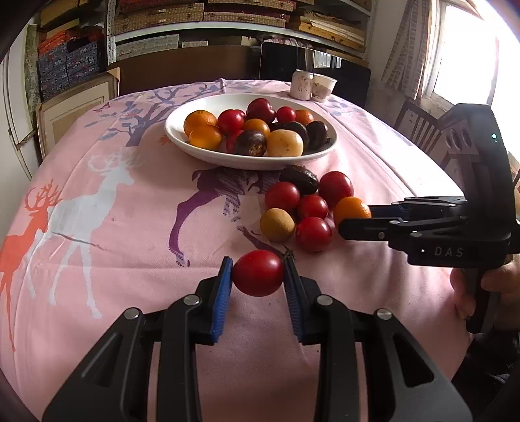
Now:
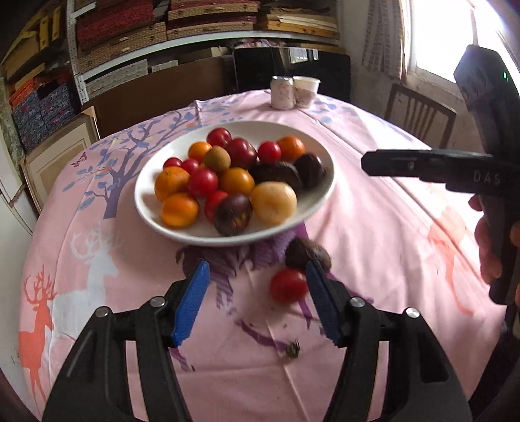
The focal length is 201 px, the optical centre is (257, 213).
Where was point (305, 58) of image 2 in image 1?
[327, 65]
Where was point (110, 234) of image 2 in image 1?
[131, 156]
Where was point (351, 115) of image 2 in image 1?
[360, 115]
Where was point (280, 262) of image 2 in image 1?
hidden
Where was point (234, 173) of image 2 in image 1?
[255, 120]
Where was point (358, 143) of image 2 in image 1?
[361, 135]
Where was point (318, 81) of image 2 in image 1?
[335, 81]
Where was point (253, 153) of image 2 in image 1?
[272, 112]
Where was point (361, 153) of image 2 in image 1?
[363, 142]
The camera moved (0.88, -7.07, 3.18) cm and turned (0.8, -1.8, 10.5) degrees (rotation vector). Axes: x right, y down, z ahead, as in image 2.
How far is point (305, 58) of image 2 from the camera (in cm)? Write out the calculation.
Same point in image 1: (327, 65)
Lens distortion: too large to triangulate
Depth: about 102.8 cm
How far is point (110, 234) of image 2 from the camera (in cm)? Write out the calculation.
Same point in image 1: (131, 156)
Lens distortion: too large to triangulate
Depth: about 20.7 cm
